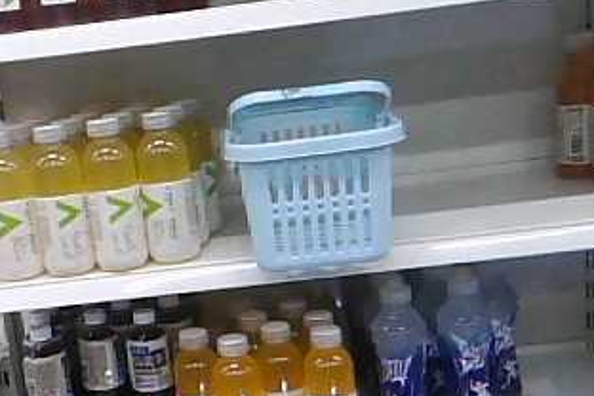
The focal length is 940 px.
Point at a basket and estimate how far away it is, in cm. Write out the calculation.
Position in the image: (311, 181)
Endpoints: (240, 186), (392, 170)
Size in pixels = sqrt((392 - 240)^2 + (186 - 170)^2) = 153 px
Physical size ≈ 16.4 cm
Distance = focal length * physical size / size in pixels = 940 * 16.4 / 153 = 100.8 cm
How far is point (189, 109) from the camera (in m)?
1.244
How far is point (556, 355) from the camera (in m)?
1.478
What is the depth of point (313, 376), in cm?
119.6
